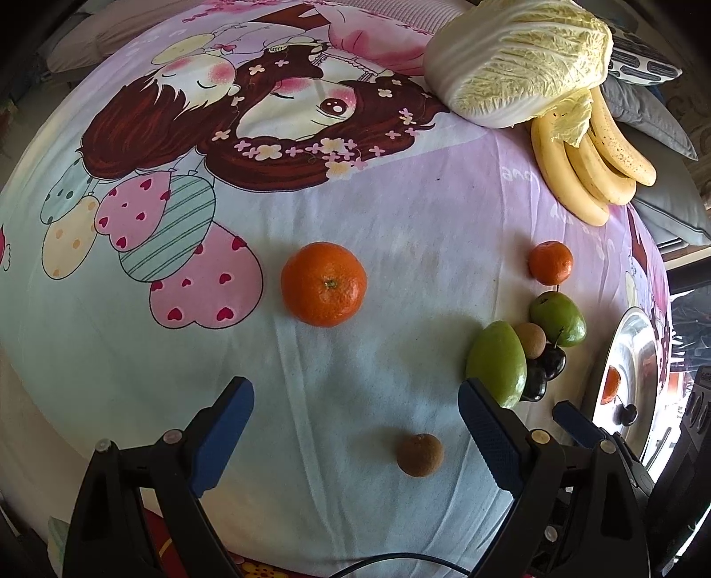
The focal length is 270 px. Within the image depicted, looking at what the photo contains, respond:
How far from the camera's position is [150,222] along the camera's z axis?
125mm

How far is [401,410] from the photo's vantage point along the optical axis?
139 mm

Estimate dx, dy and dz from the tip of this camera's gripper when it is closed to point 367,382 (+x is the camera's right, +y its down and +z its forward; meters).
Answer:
(0.007, 0.005, 0.008)

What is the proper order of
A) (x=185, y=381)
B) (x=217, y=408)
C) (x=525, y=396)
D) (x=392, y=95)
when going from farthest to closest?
1. (x=392, y=95)
2. (x=525, y=396)
3. (x=185, y=381)
4. (x=217, y=408)

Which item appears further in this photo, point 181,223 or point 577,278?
point 577,278

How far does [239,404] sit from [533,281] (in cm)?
20.4

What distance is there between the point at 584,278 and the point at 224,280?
29.1 centimetres

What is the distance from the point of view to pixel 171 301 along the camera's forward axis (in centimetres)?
12.3

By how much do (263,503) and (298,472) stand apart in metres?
0.030

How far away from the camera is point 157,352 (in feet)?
0.384

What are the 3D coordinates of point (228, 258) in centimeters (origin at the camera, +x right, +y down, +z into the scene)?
(-6.7, -2.5, 13.3)

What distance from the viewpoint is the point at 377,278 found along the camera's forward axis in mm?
148

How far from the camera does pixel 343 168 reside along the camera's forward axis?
6.07 inches

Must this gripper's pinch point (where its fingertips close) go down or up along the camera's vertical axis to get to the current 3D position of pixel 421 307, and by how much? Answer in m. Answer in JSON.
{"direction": "up", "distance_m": 0.034}

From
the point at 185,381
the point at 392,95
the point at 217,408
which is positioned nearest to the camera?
the point at 217,408

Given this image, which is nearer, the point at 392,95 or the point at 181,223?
the point at 181,223

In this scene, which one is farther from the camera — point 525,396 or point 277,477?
point 525,396

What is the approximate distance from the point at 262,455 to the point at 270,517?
41 millimetres

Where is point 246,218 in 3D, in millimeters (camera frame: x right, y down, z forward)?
(-60, -49, 138)

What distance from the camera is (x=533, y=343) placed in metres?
0.149

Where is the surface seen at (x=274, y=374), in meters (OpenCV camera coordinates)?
(-0.040, 0.034, 0.129)

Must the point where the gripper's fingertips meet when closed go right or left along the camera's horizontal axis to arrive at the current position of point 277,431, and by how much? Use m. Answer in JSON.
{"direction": "left", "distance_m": 0.039}

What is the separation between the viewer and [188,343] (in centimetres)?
12.2

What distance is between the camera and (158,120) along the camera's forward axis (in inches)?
5.16

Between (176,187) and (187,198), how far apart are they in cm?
1.4

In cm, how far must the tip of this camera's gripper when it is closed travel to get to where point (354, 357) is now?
1.2

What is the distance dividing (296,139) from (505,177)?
0.164 meters
